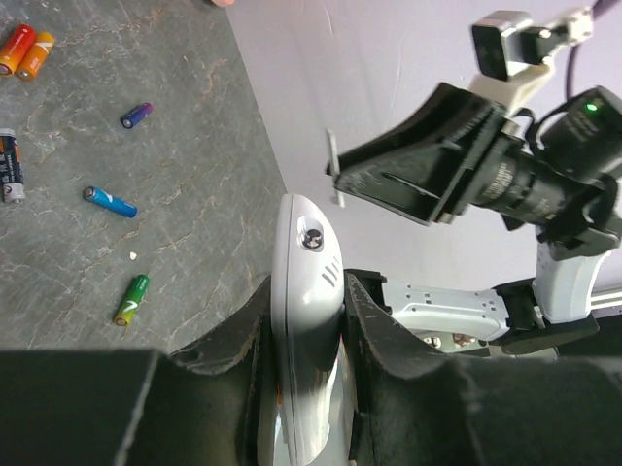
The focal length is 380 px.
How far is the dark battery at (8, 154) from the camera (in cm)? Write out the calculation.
Physical size ~ 4.3 cm
Edge pixels: (6, 128), (13, 201)
Size in pixels = sqrt((13 - 6)**2 + (201 - 128)**2) = 73 px
Depth = focal length * physical size / size in pixels = 380 * 4.3 / 73 = 22.4 cm
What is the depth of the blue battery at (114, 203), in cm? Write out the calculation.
Physical size ~ 4.1 cm
Edge pixels: (84, 190), (136, 212)
Size in pixels = sqrt((136 - 84)**2 + (212 - 190)**2) = 56 px
Depth = focal length * physical size / size in pixels = 380 * 4.1 / 56 = 27.8 cm
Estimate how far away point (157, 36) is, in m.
0.417
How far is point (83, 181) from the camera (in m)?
0.270
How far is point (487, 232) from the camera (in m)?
0.783
